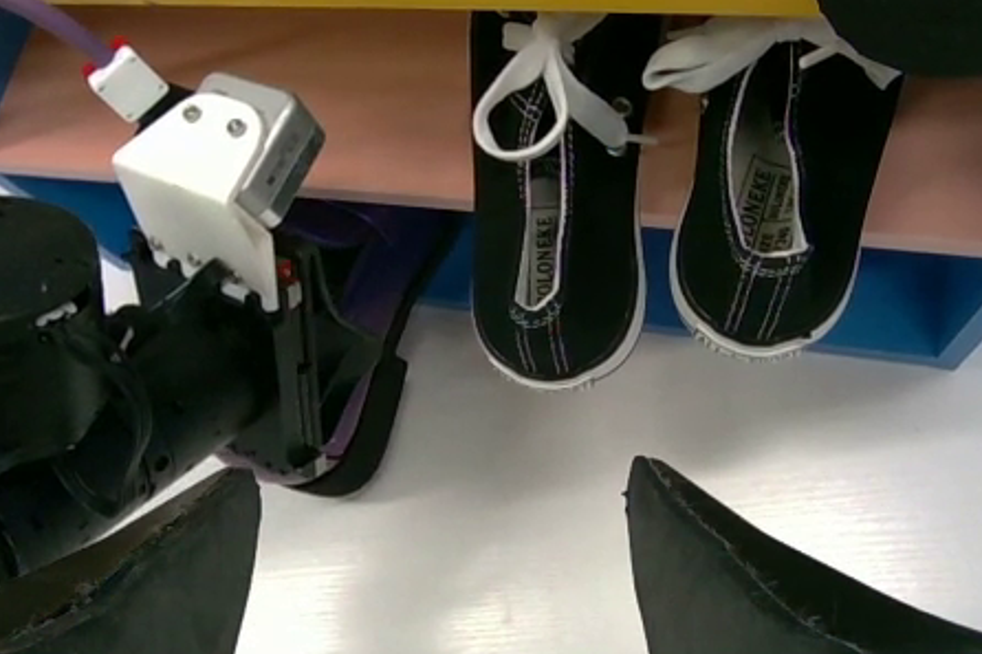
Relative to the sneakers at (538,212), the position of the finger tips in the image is lower.
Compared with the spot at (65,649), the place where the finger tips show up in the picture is higher.
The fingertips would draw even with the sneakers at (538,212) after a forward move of 153 mm.
